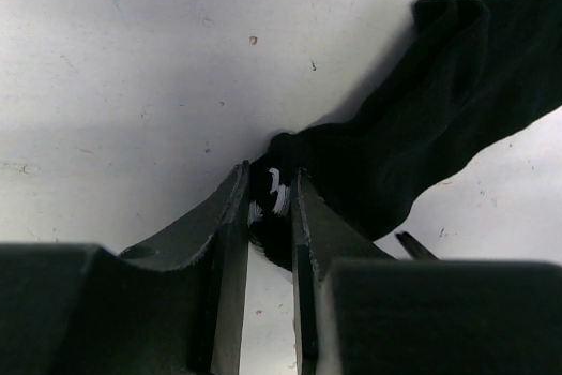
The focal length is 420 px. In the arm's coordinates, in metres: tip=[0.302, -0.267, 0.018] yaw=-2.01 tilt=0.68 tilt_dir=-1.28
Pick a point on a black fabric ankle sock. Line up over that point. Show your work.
Black fabric ankle sock: pixel (499, 56)
Spot straight below the gripper: (273, 175)
Error right in the picture ≈ 0.113 m
Error up in the picture ≈ 0.030 m
Picture right, in the arm's axes = (cos(yaw), sin(yaw)) = (cos(-2.01), sin(-2.01)) = (-0.425, -0.905)
Picture up, in the arm's axes = (-sin(yaw), cos(yaw)) = (0.905, -0.425)
Move = error right × picture right + error up × picture up = 0.113 × (-0.425, -0.905) + 0.030 × (0.905, -0.425) = (-0.021, -0.115) m
Goal = tip + move = (0.302, -0.267) + (-0.021, -0.115) = (0.281, -0.382) m
Distance to move = √((-0.021)² + (-0.115)²) = 0.117 m
Lined up before the move (within 0.02 m)? 0.117 ≥ 0.02, so no
